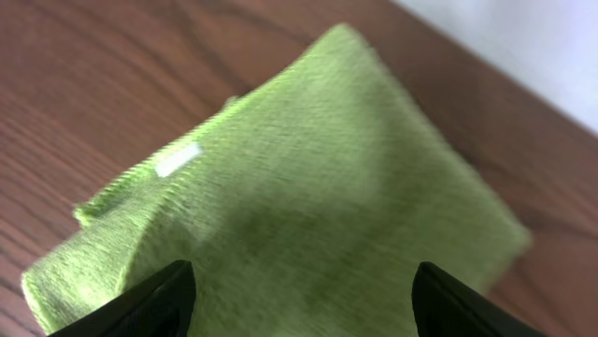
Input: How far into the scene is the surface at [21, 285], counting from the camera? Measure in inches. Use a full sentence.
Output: The z-distance from the camera to the surface at [21, 285] is 6.8 inches.
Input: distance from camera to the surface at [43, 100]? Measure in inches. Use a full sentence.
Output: Relative to the camera, the surface at [43, 100] sits at a depth of 7.5 inches.
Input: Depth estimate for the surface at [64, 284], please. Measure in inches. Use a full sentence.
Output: From where the picture was taken, the surface at [64, 284] is about 4.2 inches away.
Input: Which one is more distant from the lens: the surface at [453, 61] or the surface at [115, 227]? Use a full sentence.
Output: Between the surface at [453, 61] and the surface at [115, 227], the greater distance from the camera belongs to the surface at [453, 61].
